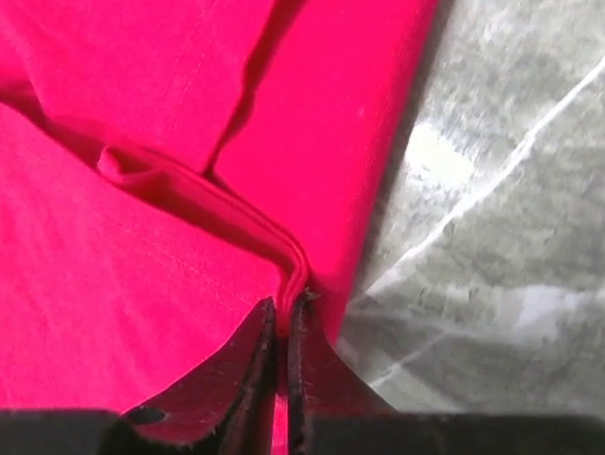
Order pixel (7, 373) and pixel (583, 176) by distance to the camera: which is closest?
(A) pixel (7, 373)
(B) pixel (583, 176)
(B)
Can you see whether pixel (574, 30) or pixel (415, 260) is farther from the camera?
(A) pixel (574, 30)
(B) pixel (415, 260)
(B)
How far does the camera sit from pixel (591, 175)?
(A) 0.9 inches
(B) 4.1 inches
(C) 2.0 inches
(B)
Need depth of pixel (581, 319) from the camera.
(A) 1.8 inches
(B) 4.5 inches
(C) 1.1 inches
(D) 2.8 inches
(B)
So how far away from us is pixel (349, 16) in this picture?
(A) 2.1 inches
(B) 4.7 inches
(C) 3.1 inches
(B)
